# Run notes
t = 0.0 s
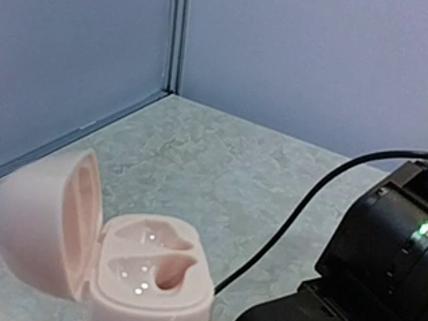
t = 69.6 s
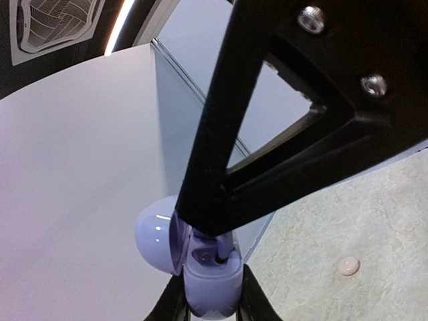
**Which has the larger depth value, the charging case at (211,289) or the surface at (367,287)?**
Of the charging case at (211,289) and the surface at (367,287), the more distant from the viewpoint is the surface at (367,287).

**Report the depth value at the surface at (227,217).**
Measured from the camera, the surface at (227,217) is 6.2cm away.

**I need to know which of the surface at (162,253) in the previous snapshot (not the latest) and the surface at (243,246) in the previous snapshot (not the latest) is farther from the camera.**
Of the surface at (162,253) in the previous snapshot (not the latest) and the surface at (243,246) in the previous snapshot (not the latest), the camera is farther from the surface at (243,246) in the previous snapshot (not the latest).

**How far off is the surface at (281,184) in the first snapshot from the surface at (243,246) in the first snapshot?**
The vector from the surface at (243,246) in the first snapshot to the surface at (281,184) in the first snapshot has a length of 17.5cm.

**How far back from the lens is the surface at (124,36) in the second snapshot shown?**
The surface at (124,36) in the second snapshot shown sits 258.6cm from the camera.

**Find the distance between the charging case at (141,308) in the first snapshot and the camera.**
The charging case at (141,308) in the first snapshot lies at roughly 6.3cm from the camera.

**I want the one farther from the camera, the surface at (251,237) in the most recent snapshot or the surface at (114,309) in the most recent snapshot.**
Comparing how far the surface at (251,237) in the most recent snapshot and the surface at (114,309) in the most recent snapshot are from the camera, the farther is the surface at (251,237) in the most recent snapshot.

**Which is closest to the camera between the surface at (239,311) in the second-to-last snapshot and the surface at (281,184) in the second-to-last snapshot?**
The surface at (239,311) in the second-to-last snapshot and the surface at (281,184) in the second-to-last snapshot differ in depth, and the closer of them is the surface at (239,311) in the second-to-last snapshot.

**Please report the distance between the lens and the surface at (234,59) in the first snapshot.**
The surface at (234,59) in the first snapshot lies at roughly 97.7cm from the camera.

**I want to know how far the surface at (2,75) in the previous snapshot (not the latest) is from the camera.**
The estimated depth of the surface at (2,75) in the previous snapshot (not the latest) from the camera is 62.4cm.

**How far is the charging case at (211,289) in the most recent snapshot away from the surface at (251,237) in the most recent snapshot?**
The distance from the charging case at (211,289) in the most recent snapshot to the surface at (251,237) in the most recent snapshot is 84.9cm.

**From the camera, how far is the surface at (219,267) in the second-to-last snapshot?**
The distance between the lens and the surface at (219,267) in the second-to-last snapshot is 56.6cm.

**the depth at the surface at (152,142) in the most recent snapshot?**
The range from the camera to the surface at (152,142) in the most recent snapshot is 76.1cm.

